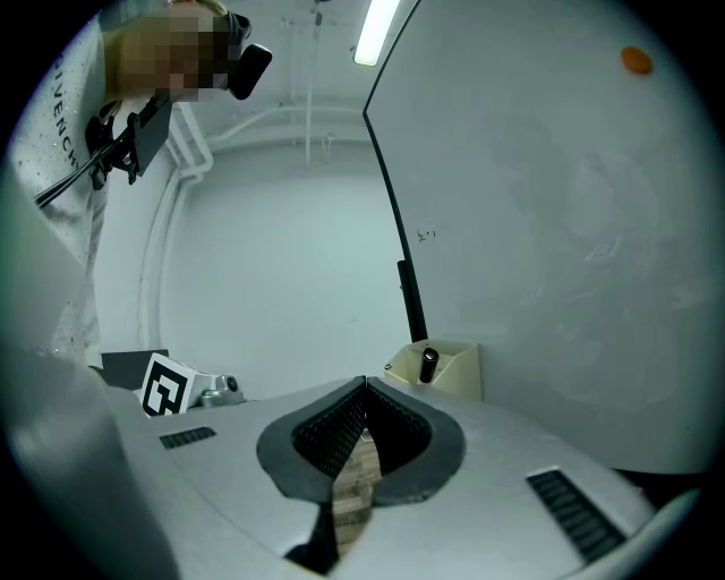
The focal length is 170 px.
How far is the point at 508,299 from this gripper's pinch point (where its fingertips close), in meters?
0.192

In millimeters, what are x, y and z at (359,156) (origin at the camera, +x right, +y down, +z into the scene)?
(-57, -1832, 1992)

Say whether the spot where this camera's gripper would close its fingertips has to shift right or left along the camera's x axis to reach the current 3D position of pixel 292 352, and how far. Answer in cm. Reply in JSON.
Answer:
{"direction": "left", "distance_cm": 63.6}

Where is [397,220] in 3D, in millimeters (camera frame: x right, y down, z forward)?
(75, -161, 370)

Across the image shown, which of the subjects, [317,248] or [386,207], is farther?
[386,207]

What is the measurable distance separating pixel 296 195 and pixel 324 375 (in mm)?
1912

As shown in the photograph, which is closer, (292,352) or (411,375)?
(411,375)

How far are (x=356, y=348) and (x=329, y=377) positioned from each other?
1.233ft

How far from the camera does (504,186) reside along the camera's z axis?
0.481 ft

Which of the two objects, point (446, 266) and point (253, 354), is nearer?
point (446, 266)

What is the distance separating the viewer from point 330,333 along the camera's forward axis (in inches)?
60.99

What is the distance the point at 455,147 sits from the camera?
0.629 feet

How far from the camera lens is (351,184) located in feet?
6.181

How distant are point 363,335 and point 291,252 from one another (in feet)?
3.530

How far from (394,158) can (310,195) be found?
68.63 inches

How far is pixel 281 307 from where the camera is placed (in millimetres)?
1489

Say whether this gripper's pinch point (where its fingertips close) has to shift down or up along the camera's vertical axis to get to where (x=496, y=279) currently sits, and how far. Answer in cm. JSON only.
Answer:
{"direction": "up", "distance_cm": 6.8}

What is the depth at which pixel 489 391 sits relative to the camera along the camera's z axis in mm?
189

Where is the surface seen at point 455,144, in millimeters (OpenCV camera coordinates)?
(136, -217, 190)

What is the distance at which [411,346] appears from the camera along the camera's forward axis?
0.971 ft

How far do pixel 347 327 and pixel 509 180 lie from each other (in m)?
1.561

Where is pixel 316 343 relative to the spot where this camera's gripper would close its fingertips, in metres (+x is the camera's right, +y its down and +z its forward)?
(-0.425, 0.429, 1.399)

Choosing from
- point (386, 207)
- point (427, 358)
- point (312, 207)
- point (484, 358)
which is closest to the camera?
point (427, 358)

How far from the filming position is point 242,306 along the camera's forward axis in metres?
1.410

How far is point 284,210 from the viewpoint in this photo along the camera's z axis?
1.655 meters

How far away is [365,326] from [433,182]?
148.3 cm

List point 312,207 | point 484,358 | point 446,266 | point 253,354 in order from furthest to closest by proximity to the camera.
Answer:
point 312,207 > point 253,354 > point 446,266 > point 484,358
